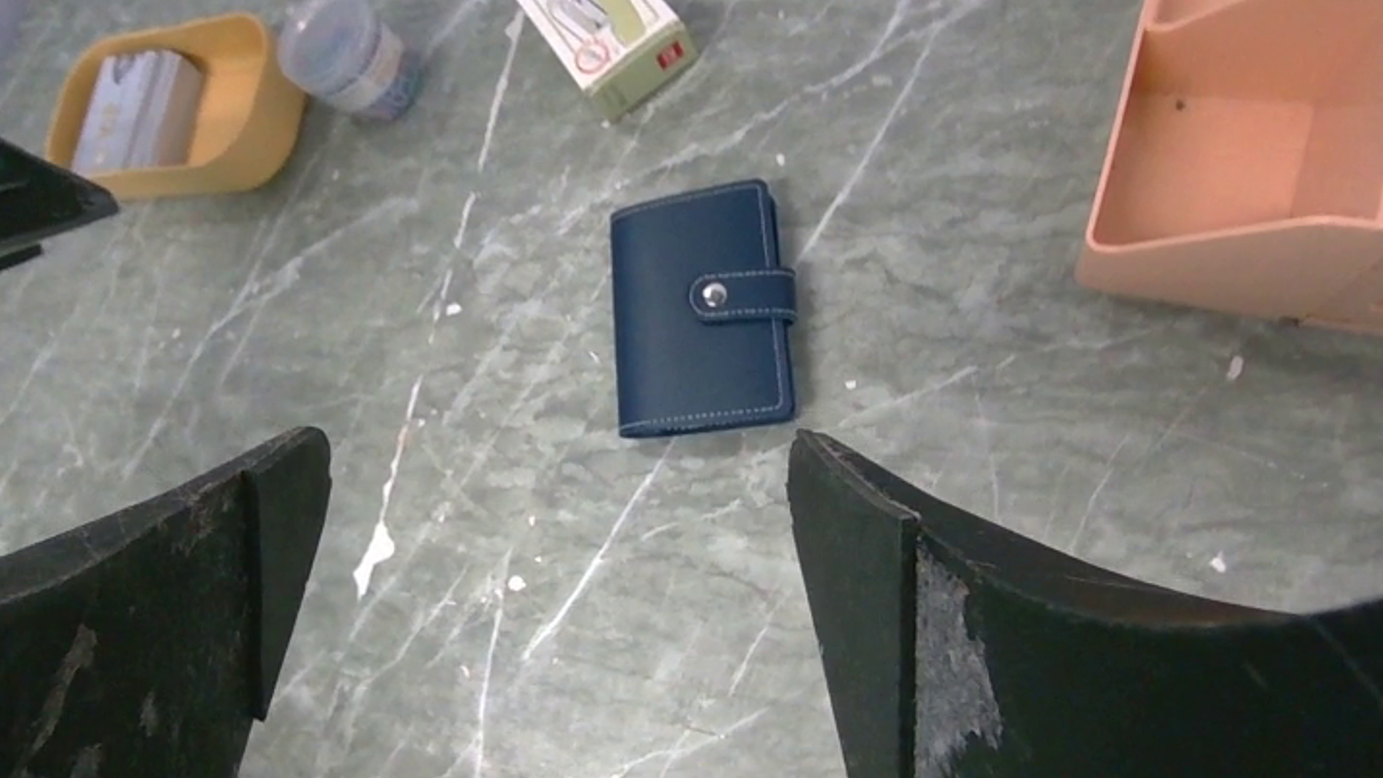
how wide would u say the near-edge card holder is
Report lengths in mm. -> 79 millimetres
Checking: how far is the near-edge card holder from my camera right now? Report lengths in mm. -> 354 millimetres
